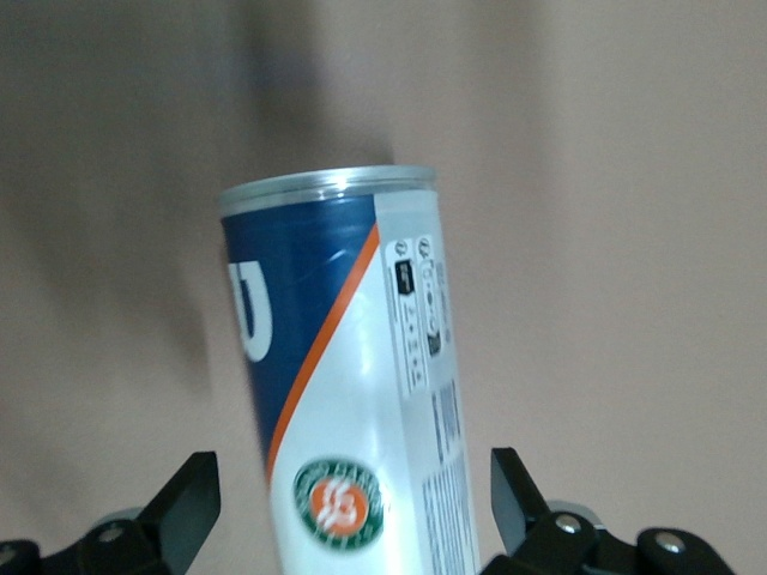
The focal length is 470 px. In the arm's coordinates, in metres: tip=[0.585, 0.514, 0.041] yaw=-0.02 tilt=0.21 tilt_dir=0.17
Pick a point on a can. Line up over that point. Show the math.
Can: at (349, 395)
Spot straight below the gripper: (356, 458)
Gap right in the image ≈ -0.006 m
Gap up in the image ≈ 0.031 m
Image right, in the arm's axes = (cos(yaw), sin(yaw)) = (cos(-0.02), sin(-0.02)) = (1.000, -0.020)
Image up, in the arm's axes = (-sin(yaw), cos(yaw)) = (0.020, 1.000)
Move = gap right · image right + gap up · image up = -0.006 · (1.000, -0.020) + 0.031 · (0.020, 1.000) = (-0.005, 0.031) m
Target = tip + move = (0.585, 0.514) + (-0.005, 0.031) = (0.580, 0.545) m
Distance to move = √((-0.005)² + 0.031²) = 0.031 m
Lined up before moving (within 0.02 m)? 0.031 ≥ 0.02, so no
